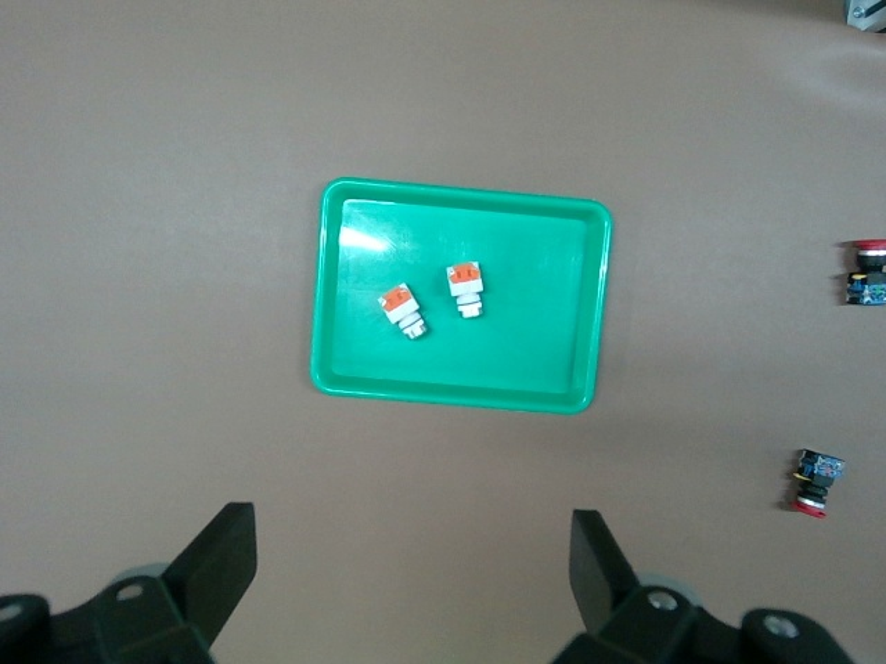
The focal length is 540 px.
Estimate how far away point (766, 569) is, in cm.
69.8
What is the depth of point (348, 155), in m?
0.632
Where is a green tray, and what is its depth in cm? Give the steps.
Pixel: (523, 356)
Edges: (317, 284), (602, 309)
Apparent size = sqrt((602 - 317)^2 + (309 - 284)^2) = 286 px
True size ≈ 33.8 cm
Distance from the camera = focal length * true size / apparent size = 540 * 33.8 / 286 = 63.8 cm
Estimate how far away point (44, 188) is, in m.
0.627
